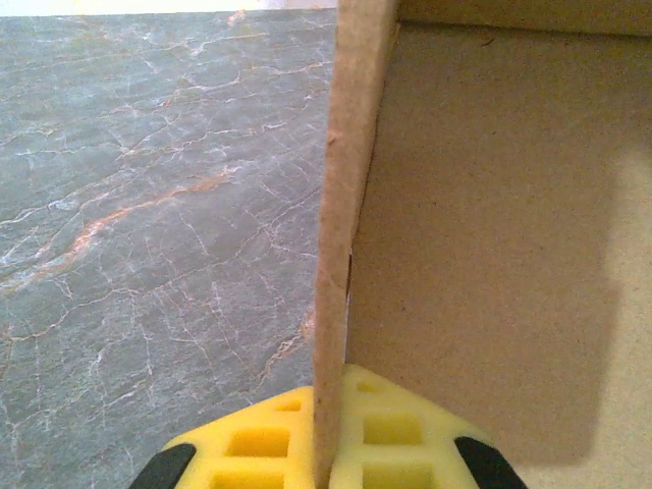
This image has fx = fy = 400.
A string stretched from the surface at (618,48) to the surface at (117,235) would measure 20.1 cm.
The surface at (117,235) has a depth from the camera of 18.5 cm.
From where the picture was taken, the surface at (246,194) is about 20.9 cm away.
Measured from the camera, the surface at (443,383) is 10.7 cm away.
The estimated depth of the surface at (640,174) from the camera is 11.5 cm.
